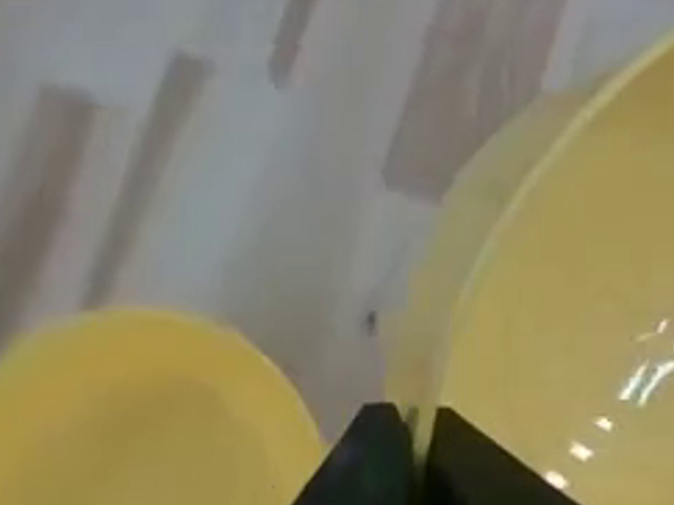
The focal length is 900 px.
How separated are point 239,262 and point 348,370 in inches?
2.13

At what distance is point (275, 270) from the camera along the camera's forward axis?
12.57 inches

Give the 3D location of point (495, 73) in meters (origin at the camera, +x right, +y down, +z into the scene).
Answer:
(0.059, -0.067, 0.342)

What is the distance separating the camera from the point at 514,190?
0.339 ft

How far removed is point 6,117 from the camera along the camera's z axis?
1.087ft

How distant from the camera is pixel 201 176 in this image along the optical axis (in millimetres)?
328

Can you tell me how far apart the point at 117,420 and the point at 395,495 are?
0.234m

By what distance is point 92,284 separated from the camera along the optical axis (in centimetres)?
31.6

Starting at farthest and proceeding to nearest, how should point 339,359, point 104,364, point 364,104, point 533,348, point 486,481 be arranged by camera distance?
point 364,104 > point 339,359 > point 104,364 > point 533,348 > point 486,481

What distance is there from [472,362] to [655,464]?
4.4cm

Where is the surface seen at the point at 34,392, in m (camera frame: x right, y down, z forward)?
(-0.093, 0.043, 0.273)

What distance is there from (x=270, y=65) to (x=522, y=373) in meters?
0.221

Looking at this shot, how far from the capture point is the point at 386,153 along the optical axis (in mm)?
332

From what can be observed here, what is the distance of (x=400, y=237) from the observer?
324 millimetres

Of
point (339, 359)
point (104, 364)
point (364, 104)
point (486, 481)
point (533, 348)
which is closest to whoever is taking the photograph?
point (486, 481)

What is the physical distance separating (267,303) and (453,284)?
21.3 cm

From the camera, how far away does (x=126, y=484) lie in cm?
29.4

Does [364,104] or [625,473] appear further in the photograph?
[364,104]

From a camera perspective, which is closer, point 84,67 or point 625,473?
point 625,473

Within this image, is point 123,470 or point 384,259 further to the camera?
point 384,259

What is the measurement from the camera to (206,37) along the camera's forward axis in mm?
342

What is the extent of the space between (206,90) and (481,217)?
0.243 metres

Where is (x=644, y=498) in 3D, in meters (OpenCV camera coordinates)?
(0.054, 0.043, 0.157)
